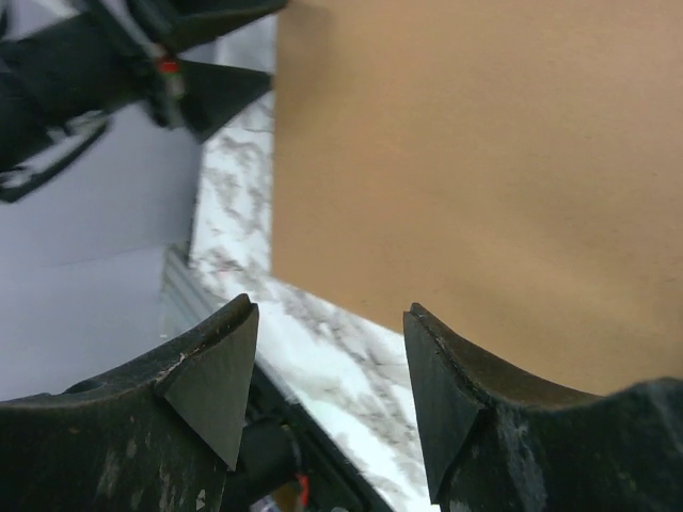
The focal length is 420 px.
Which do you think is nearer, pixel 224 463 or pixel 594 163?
pixel 224 463

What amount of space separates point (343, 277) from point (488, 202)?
13.0 cm

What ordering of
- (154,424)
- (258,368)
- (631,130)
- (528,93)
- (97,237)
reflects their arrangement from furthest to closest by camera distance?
1. (97,237)
2. (258,368)
3. (528,93)
4. (631,130)
5. (154,424)

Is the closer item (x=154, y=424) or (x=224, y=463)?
(x=154, y=424)

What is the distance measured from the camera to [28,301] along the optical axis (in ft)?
1.521

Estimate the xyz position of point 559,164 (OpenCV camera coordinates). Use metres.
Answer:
(0.104, -0.046, 0.201)

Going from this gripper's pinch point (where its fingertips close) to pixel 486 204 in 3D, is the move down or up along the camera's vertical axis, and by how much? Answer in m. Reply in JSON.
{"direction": "up", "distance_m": 0.050}

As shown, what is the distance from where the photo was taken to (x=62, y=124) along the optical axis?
24.1 centimetres

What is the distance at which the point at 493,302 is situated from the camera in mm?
236

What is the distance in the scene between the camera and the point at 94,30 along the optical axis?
23.5 centimetres

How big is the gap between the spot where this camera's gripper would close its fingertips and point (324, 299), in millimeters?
190

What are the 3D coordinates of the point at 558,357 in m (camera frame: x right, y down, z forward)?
(0.111, 0.051, 0.215)

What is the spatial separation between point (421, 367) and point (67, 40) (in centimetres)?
26.1

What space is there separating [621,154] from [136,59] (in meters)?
0.256

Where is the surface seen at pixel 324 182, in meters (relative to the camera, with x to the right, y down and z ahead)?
(-0.015, -0.058, 0.318)

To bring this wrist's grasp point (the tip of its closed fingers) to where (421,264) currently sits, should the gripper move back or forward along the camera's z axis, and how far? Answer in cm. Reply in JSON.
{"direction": "forward", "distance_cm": 11.8}

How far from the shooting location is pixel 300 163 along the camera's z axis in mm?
335

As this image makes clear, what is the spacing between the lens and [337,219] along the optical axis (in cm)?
31.5

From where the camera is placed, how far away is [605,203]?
0.190 metres

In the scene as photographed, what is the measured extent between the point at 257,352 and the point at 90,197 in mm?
248

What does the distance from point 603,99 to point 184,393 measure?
0.203 meters

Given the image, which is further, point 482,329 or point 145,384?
point 482,329

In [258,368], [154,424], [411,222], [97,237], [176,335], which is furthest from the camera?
[176,335]

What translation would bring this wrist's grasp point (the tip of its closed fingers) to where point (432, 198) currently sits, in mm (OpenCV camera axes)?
(59, -56, 105)

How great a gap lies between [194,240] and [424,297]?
31.9cm

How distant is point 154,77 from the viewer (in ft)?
0.800

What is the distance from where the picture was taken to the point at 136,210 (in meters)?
0.490
